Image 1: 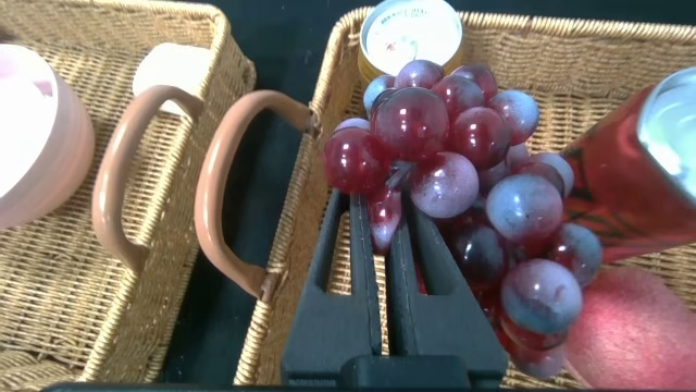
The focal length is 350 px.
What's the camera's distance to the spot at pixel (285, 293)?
Somewhere near 8.6 inches.

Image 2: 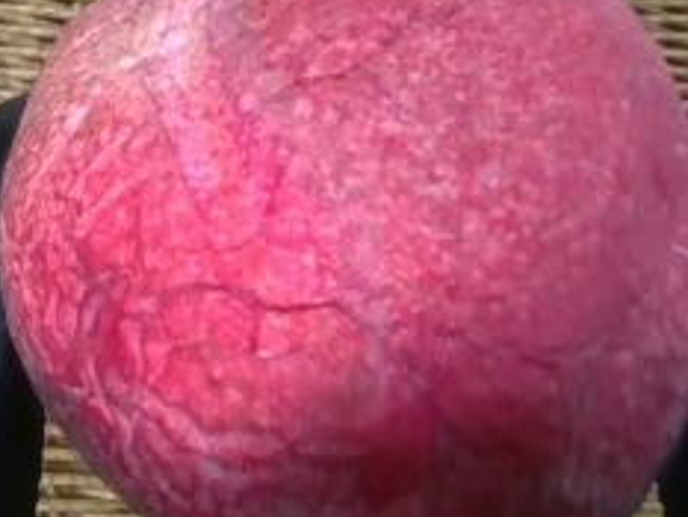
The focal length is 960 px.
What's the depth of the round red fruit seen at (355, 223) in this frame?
About 2.9 inches from the camera.

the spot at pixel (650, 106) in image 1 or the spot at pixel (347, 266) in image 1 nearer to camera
The spot at pixel (650, 106) in image 1 is closer to the camera.

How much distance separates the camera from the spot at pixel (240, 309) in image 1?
Maybe 10.7 inches.

